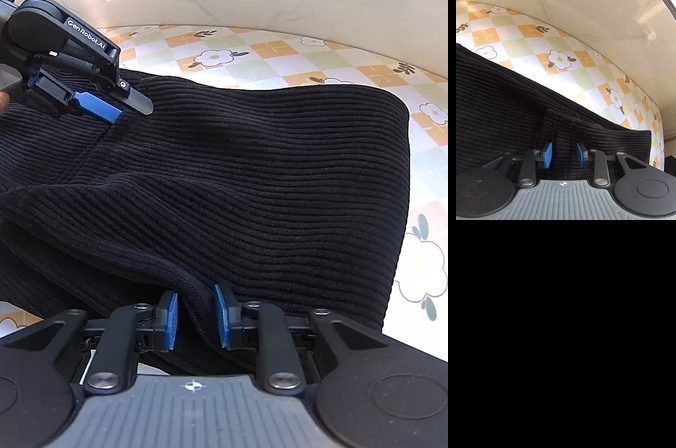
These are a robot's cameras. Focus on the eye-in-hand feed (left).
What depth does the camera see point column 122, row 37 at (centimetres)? 48.1cm
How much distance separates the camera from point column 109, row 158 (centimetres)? 22.3cm
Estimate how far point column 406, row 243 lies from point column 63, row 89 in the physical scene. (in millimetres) 310mm
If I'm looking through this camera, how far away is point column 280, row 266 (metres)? 0.150m
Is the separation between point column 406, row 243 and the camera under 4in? nope
